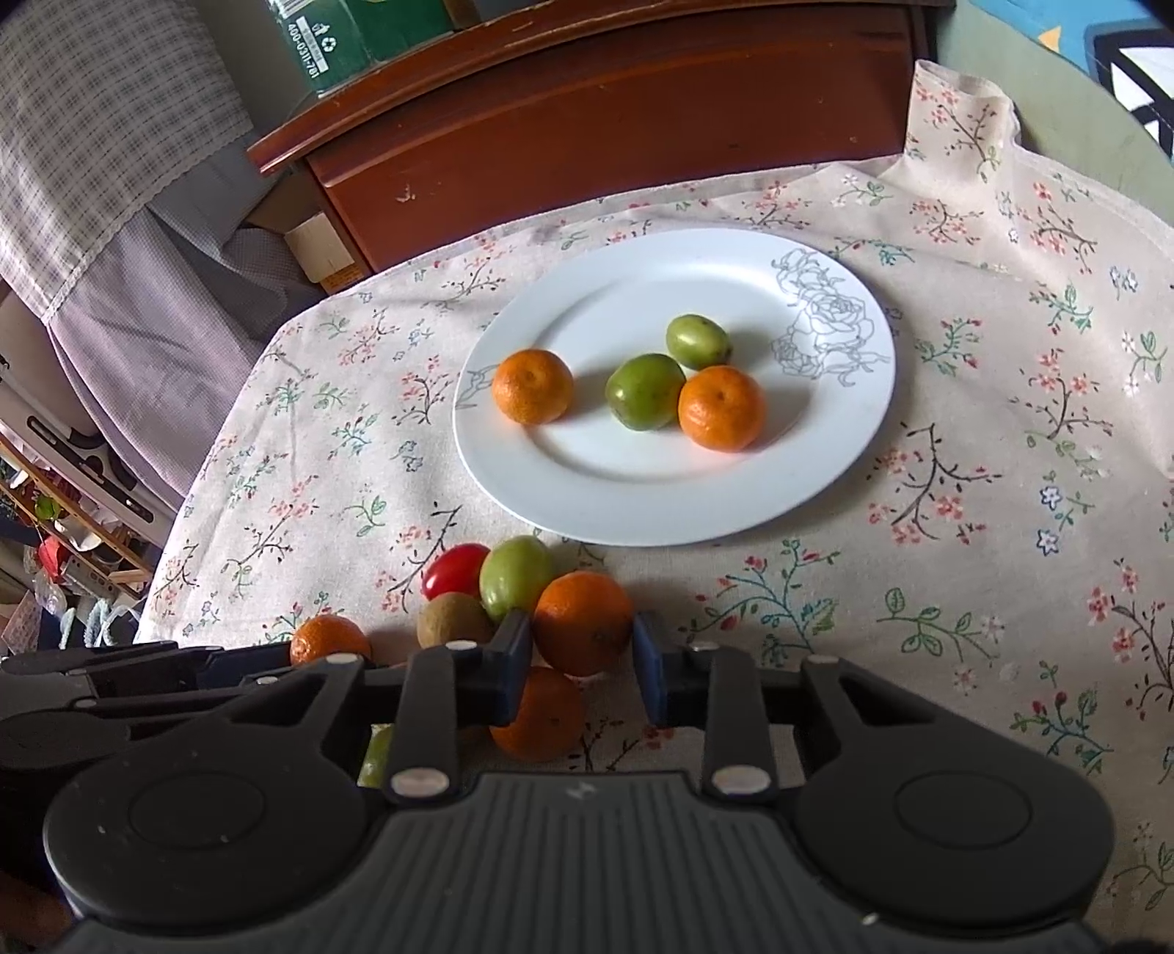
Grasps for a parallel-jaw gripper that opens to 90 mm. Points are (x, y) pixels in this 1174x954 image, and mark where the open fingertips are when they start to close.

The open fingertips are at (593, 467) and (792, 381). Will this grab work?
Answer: Yes

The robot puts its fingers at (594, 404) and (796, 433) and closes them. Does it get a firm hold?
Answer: Yes

